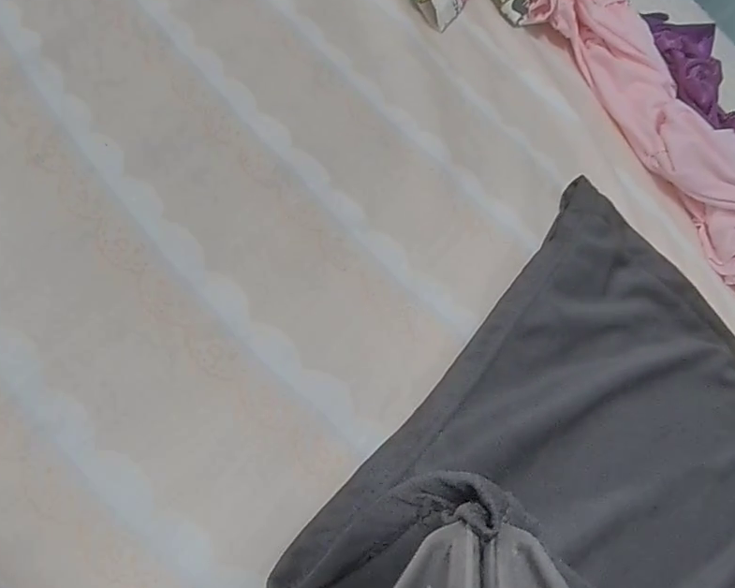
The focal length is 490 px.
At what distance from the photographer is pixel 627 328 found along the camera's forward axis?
0.273 metres

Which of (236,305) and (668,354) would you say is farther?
(668,354)

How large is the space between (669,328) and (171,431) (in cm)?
29.7

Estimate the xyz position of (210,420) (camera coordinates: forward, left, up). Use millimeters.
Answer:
(180, 60, -47)

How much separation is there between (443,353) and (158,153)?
0.162m

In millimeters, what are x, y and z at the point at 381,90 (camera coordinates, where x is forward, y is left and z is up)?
(291, -5, 126)

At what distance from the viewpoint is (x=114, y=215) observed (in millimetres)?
199

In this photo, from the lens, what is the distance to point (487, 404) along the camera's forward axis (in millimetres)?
219

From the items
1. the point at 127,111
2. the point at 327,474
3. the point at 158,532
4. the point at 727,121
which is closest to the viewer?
the point at 158,532

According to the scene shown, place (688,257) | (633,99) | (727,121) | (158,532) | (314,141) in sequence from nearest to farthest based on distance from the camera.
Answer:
1. (158,532)
2. (314,141)
3. (688,257)
4. (633,99)
5. (727,121)

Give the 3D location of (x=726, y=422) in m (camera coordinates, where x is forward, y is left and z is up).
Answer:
(0.273, -0.245, -0.093)

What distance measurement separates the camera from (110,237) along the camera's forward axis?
0.639 ft

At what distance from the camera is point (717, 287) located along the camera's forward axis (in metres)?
0.351

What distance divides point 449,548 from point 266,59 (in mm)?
268

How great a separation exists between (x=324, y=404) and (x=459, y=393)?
0.205 feet

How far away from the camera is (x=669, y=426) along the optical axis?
0.254 metres

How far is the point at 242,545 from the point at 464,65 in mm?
334

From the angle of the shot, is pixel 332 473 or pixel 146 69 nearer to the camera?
pixel 332 473

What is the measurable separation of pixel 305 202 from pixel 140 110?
93 mm

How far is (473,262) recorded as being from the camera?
0.851ft

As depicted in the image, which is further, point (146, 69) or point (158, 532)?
point (146, 69)

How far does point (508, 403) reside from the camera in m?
0.222

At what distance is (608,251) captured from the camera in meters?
0.289
